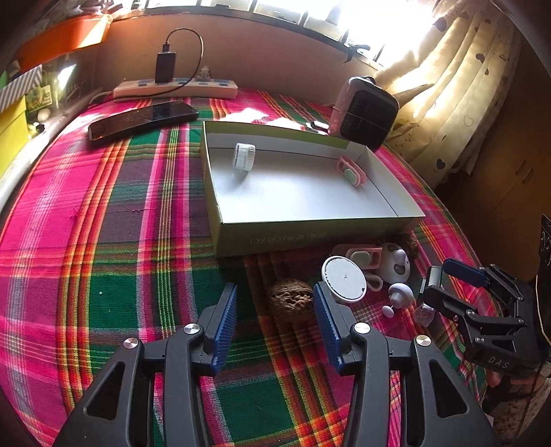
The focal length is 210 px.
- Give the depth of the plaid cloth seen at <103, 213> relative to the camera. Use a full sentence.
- The z-distance from the camera to the plaid cloth seen at <103, 213> is 13.2 centimeters.
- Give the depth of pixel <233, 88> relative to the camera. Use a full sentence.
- The z-distance from the camera to pixel <233, 88> is 34.3 centimeters.
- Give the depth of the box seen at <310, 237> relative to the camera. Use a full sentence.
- The z-distance from the camera to the box seen at <310, 237> is 15.8 centimeters.
